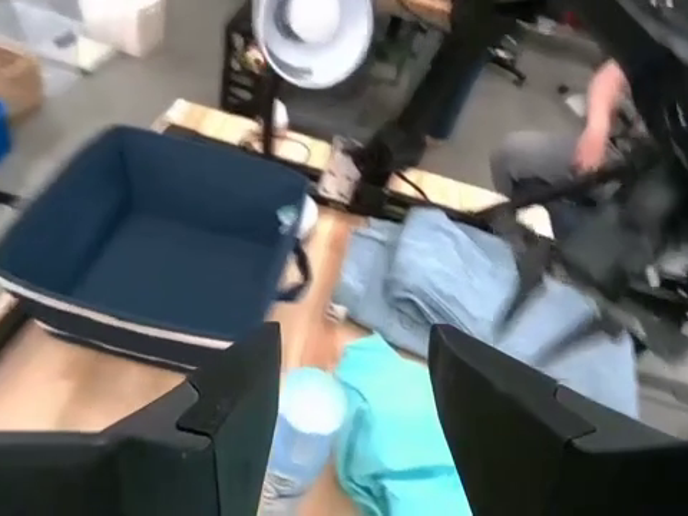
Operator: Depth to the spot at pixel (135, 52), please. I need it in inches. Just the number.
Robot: 101.3
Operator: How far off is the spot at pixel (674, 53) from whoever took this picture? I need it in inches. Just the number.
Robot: 14.4
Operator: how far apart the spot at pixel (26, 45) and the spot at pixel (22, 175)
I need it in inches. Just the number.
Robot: 33.4
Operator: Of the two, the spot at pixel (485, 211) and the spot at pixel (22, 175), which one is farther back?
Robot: spot at pixel (22, 175)
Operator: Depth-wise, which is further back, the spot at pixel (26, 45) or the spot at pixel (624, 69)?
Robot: spot at pixel (26, 45)
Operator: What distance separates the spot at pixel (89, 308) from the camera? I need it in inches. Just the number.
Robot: 16.3
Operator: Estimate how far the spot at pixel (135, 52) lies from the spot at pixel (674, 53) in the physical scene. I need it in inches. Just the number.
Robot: 111.4
